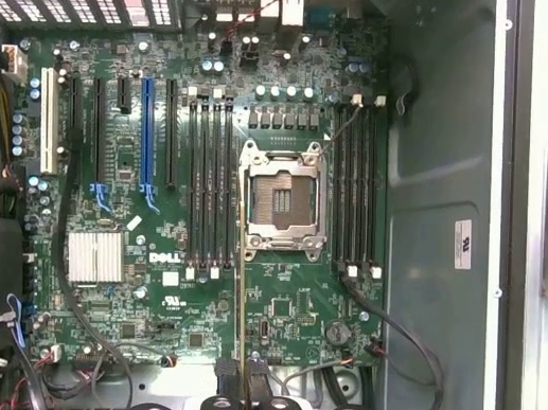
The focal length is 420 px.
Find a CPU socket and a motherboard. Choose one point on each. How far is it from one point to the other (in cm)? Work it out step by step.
CPU socket: at (284, 188), depth ≈ 36.0 cm
Motherboard: at (232, 155), depth ≈ 36.0 cm
Offset across the image ≈ 5.3 cm
Depth offset = 36.0 − 36.0 = 0.0 cm
Straight-line distance = √(offset across the image² + depth offset²) = √(5.3² + 0.0²) = 5.3 cm
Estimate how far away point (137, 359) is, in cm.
36.4
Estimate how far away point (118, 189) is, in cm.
36.0
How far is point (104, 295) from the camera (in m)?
0.36
